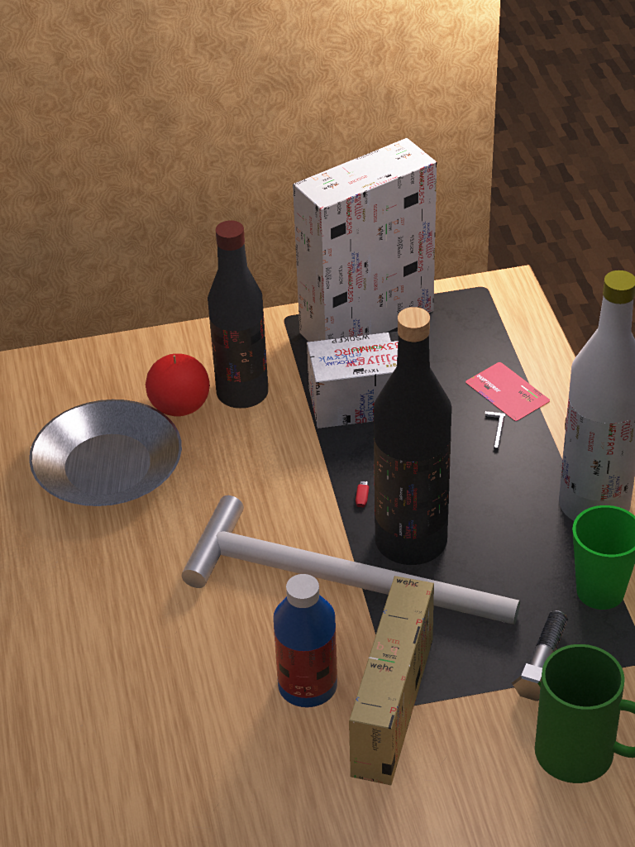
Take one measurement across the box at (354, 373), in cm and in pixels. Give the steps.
Actual size ≈ 9.6 cm
Opposite edges: (350, 337), (360, 422)
Apparent size = √((360 − 350)² + (422 − 337)²) = 86 px
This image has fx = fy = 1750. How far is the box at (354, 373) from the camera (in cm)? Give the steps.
Distance from the camera = focal length × actual size ÷ apparent size = 1750 × 9.6 ÷ 86 = 195.3 cm
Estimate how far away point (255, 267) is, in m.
2.320
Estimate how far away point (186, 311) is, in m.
2.345
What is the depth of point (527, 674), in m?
1.658
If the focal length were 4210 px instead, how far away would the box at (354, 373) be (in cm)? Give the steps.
Distance from the camera = focal length × actual size ÷ apparent size = 4210 × 9.6 ÷ 86 = 470.0 cm
